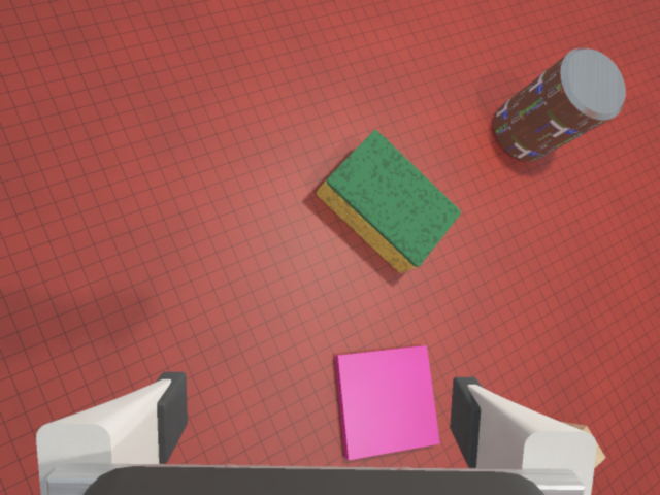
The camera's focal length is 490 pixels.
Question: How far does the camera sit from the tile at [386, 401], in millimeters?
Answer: approximately 440 mm

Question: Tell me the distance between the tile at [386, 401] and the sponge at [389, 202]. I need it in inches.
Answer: approximately 7.0 in

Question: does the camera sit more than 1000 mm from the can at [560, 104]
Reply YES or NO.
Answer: NO

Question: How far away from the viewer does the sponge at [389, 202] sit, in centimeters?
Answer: approximately 44.9 cm

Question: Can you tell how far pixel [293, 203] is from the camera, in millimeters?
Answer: approximately 465 mm

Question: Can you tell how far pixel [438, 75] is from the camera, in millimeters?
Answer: approximately 545 mm

